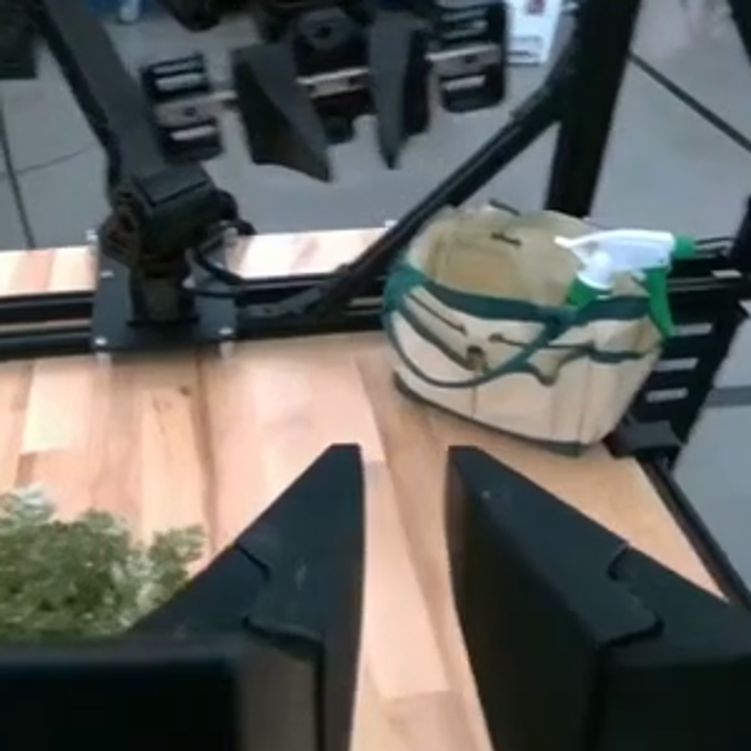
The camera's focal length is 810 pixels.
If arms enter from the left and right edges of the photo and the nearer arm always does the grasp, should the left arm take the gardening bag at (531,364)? no
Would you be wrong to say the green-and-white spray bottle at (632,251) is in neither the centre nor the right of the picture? yes
